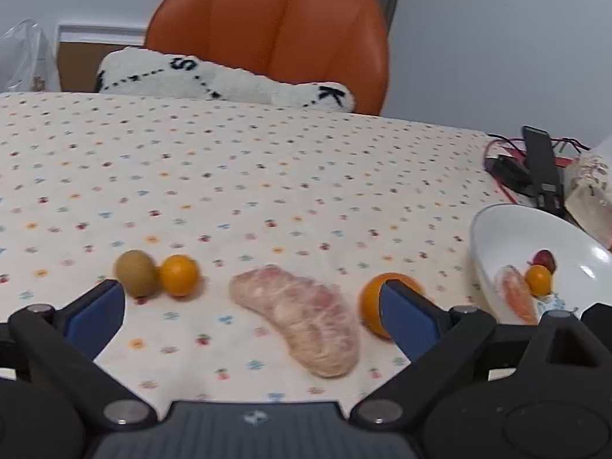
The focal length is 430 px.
<question>Suppose the peeled pomelo wedge is rotated so it points at the kiwi. Does it then point left or right in the camera's view?</question>
<answer>left</answer>
<question>Sweeping a sheet leftward across the whole view, which ends up covered last: the kiwi or the peeled pomelo wedge?</question>
<answer>the kiwi</answer>
